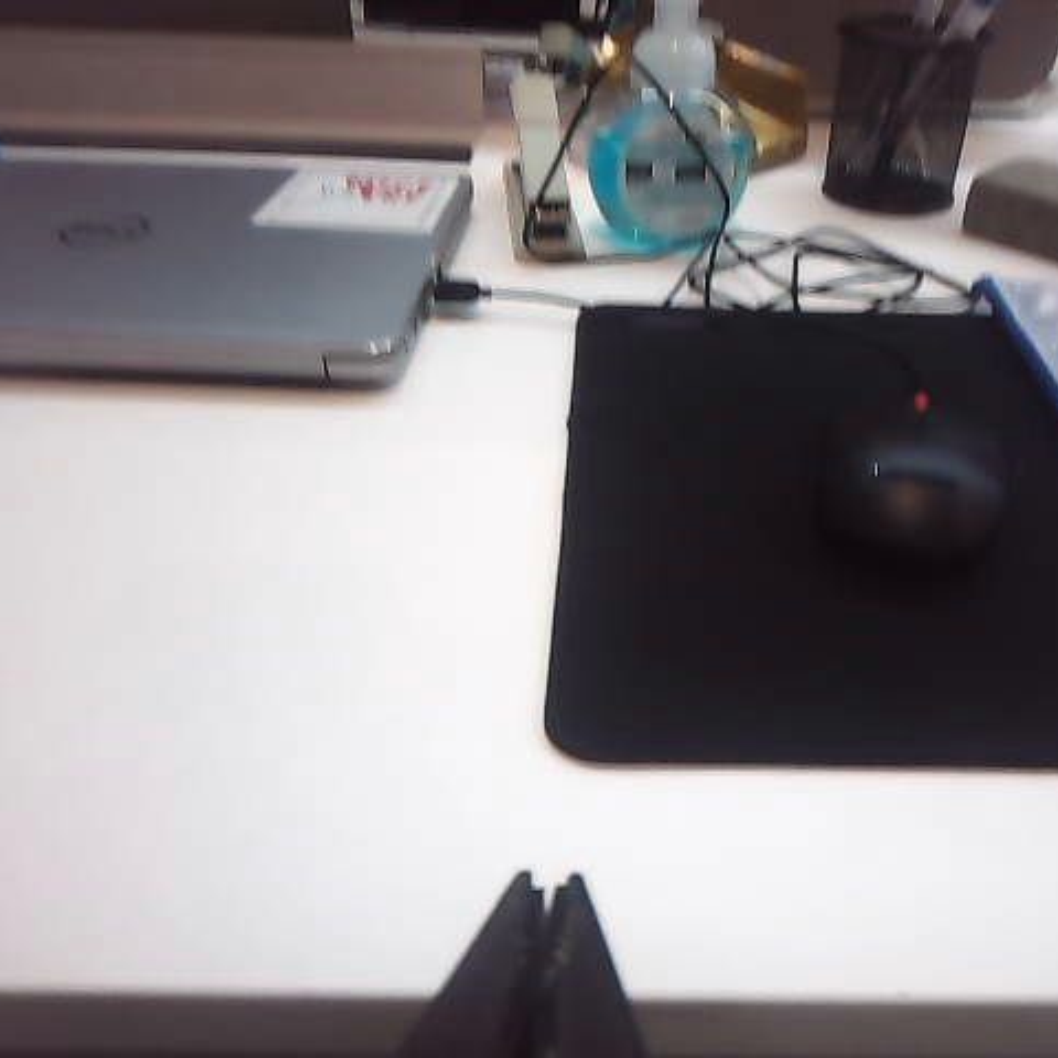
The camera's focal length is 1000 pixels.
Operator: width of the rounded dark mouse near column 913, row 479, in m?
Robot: About 0.058 m
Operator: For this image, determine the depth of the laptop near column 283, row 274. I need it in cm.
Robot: About 45.4 cm
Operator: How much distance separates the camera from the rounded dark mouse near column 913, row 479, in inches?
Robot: About 12.7 in
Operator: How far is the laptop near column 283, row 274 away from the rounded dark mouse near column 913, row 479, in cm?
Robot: About 29.9 cm
